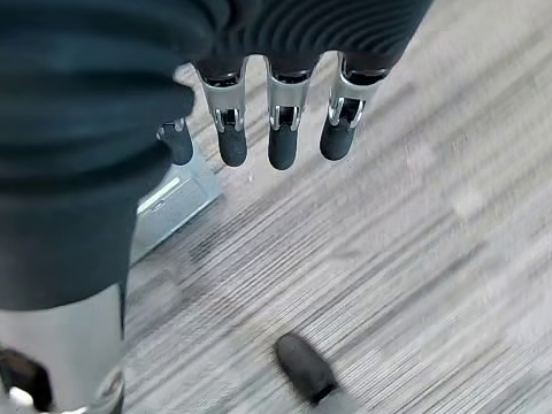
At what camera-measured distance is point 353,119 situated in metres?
0.16

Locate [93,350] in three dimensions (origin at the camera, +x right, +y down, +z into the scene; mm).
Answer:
(-33, 26, 62)

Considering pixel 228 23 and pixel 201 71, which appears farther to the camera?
pixel 201 71

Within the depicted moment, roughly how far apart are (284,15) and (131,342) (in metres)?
0.59

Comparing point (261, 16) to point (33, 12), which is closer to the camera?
point (33, 12)

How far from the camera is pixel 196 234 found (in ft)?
1.95

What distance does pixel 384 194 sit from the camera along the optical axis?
1.966ft

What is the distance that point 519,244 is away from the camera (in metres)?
0.57

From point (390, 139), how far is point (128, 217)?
61.6 centimetres

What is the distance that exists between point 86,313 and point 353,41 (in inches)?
3.43

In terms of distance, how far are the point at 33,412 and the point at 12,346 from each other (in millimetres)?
16

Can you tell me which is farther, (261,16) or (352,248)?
(352,248)

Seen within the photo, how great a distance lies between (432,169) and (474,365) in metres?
0.31

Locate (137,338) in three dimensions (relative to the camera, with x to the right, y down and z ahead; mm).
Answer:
(-225, 213, 558)

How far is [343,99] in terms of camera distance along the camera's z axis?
0.15 m

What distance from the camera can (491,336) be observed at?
1.783ft

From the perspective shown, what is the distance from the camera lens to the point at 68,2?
0.144 ft

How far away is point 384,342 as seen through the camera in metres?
0.54

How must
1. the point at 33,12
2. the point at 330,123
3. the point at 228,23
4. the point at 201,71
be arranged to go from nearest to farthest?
the point at 33,12
the point at 228,23
the point at 201,71
the point at 330,123

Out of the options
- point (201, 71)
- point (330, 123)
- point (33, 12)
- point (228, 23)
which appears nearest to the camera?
point (33, 12)

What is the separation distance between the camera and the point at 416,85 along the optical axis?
2.148 ft

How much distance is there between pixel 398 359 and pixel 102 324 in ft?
1.84

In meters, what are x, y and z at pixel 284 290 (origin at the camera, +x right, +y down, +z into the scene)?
(0.014, 0.132, 0.562)
